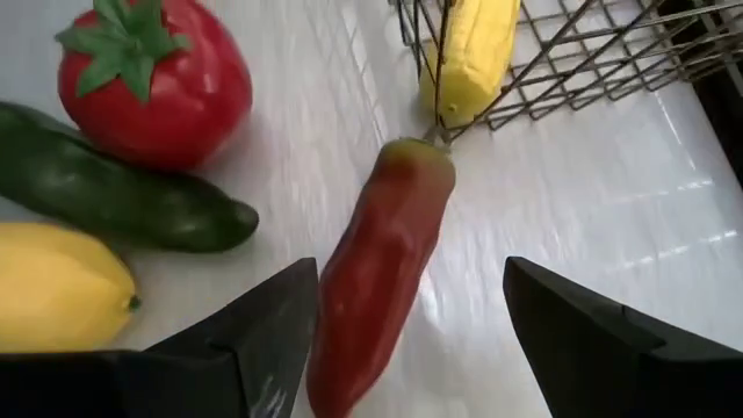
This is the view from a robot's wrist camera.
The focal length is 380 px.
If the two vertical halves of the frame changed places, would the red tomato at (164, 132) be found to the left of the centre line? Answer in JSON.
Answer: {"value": "no"}
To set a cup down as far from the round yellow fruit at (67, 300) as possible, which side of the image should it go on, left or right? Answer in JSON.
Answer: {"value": "right"}
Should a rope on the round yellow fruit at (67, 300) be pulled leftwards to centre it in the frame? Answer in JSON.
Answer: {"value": "no"}
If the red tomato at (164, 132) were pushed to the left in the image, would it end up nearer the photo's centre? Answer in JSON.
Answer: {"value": "no"}
